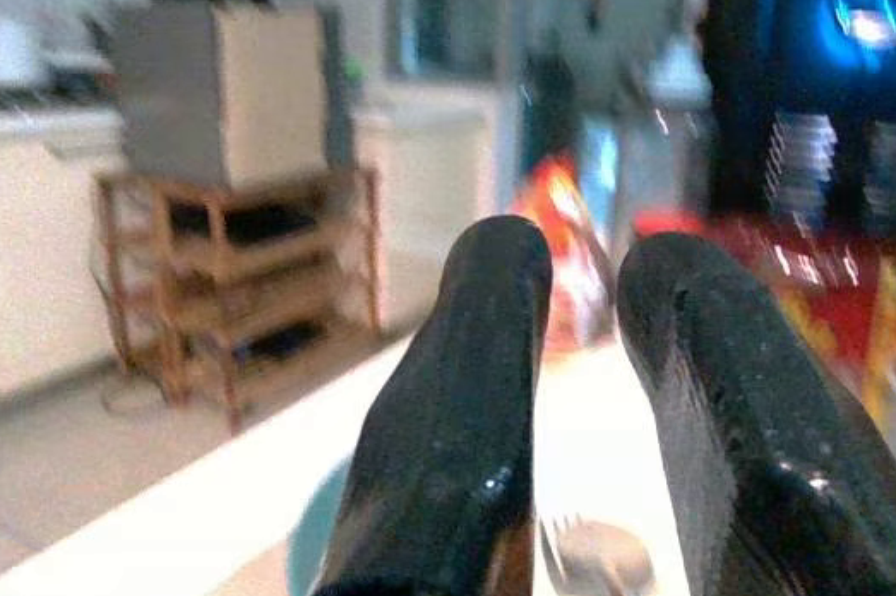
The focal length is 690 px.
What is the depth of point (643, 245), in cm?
9.6
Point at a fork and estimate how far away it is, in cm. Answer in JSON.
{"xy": [595, 560], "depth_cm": 29.3}
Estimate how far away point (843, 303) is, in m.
0.447
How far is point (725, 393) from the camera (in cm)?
6.4
